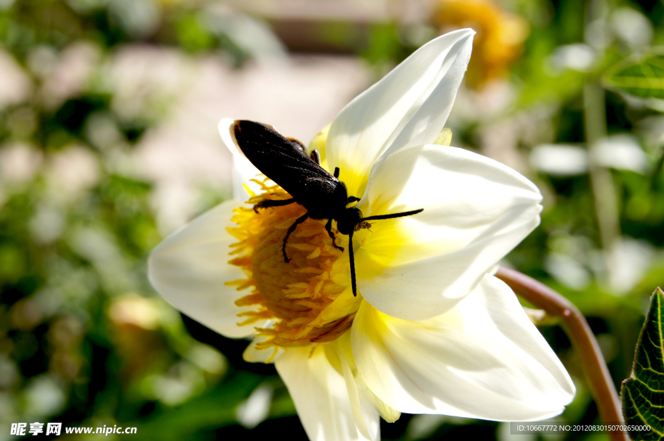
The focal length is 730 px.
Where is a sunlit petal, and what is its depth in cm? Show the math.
Position in the image: (440, 230)
Edges: (362, 294), (509, 168)
Size in the image = √((509 - 362)² + (294 - 168)²) = 194 px
Real size ≈ 2.3 cm
Depth = focal length · real size / size in the image = 730 · 2.3 / 194 = 8.7 cm
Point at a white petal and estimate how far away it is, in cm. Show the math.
Position in the image: (463, 360)
Edges: (354, 347), (567, 375)
Size in the image = √((567 - 354)² + (375 - 347)²) = 215 px
Real size ≈ 2.6 cm
Depth = focal length · real size / size in the image = 730 · 2.6 / 215 = 8.8 cm
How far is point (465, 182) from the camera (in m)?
0.09
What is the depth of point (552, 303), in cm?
9.5
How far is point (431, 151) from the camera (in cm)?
8.9
